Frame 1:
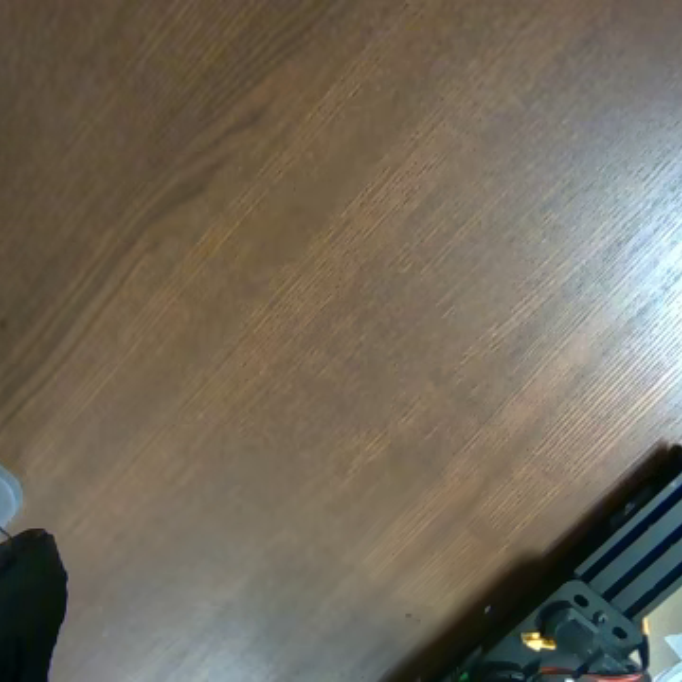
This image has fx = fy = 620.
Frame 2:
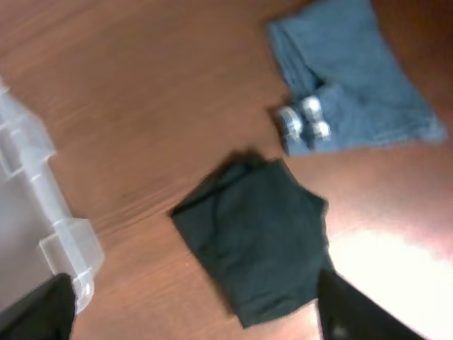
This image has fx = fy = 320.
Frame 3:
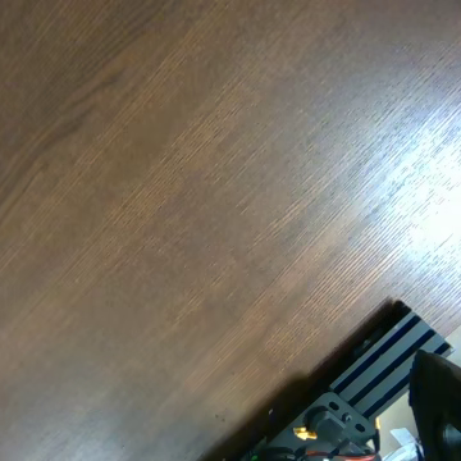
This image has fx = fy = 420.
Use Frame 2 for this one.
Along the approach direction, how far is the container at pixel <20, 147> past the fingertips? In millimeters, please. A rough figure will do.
238
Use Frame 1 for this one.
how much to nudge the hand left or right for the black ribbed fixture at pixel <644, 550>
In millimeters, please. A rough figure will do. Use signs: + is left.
-178
